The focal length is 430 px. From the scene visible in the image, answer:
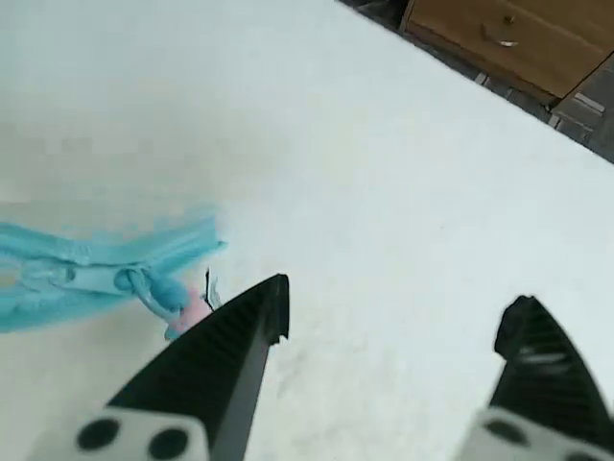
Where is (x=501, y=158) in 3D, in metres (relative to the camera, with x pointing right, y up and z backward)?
(0.162, 0.063, -0.380)

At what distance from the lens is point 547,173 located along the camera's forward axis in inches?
14.93

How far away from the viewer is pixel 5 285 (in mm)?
285

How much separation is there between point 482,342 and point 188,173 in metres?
0.258

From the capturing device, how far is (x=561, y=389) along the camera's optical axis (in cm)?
8.9

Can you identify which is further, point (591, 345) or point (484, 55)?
point (484, 55)

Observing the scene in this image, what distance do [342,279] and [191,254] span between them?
4.50 inches

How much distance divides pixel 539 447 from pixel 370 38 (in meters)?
0.405

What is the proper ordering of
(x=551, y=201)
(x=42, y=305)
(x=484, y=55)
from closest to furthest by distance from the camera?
(x=42, y=305) → (x=551, y=201) → (x=484, y=55)

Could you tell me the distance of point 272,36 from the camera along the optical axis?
1.313ft

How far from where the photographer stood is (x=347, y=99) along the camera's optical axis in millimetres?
385

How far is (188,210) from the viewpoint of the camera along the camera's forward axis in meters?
0.332

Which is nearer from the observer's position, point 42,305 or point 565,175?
point 42,305

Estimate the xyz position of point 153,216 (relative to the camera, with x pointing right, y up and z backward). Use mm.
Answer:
(-123, 11, -327)

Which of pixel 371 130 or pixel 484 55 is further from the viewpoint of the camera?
pixel 484 55

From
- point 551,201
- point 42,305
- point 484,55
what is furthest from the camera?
point 484,55

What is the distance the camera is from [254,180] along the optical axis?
0.347 m

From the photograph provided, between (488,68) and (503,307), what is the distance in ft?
3.983

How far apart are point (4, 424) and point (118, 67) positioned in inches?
11.08

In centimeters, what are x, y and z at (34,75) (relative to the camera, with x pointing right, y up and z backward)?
(-23.4, 12.9, -35.8)

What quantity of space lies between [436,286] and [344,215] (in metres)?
0.090

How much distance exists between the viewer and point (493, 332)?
0.324 meters

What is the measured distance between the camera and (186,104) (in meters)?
0.365
